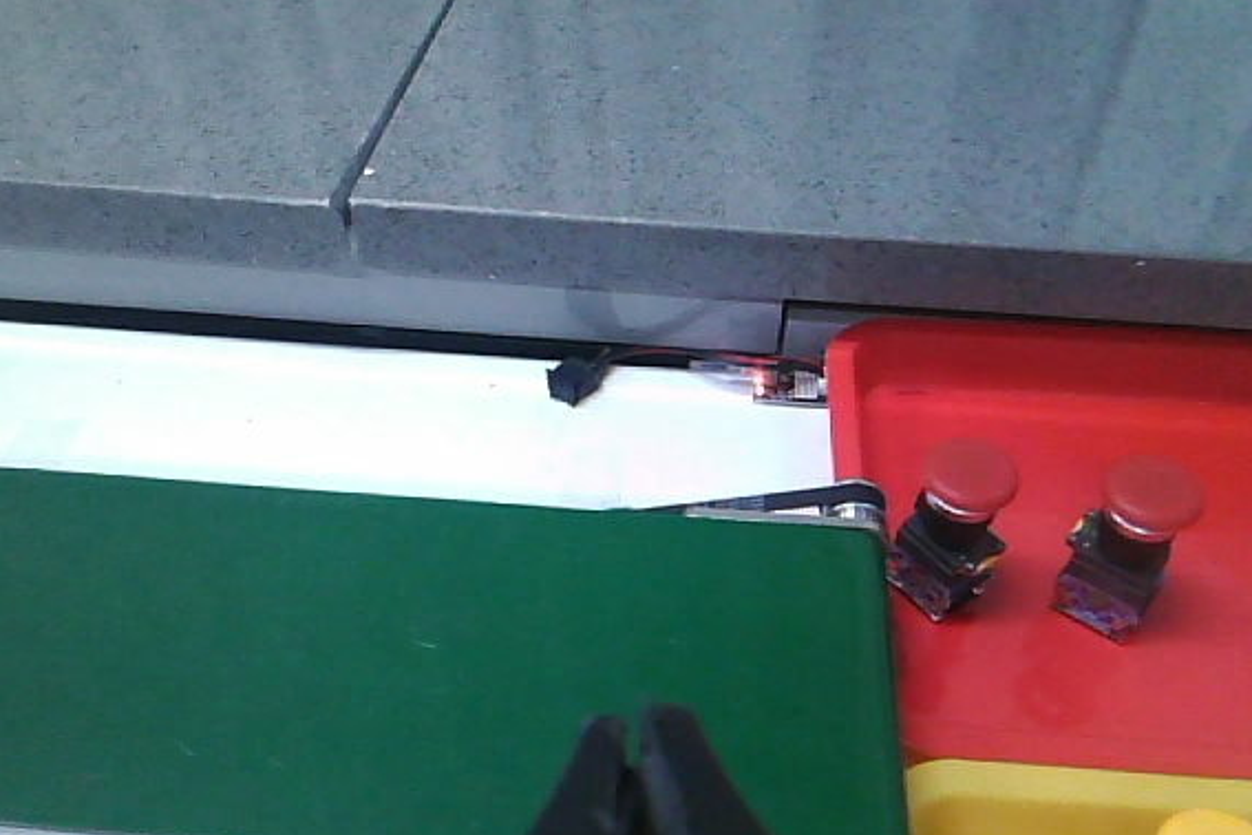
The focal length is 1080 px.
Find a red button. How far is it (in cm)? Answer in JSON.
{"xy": [1151, 493], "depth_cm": 42.2}
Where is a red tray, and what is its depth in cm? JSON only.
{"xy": [1224, 690], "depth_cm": 45.0}
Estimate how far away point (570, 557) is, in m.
0.412
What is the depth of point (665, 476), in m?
0.539
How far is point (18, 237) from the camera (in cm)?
56.5
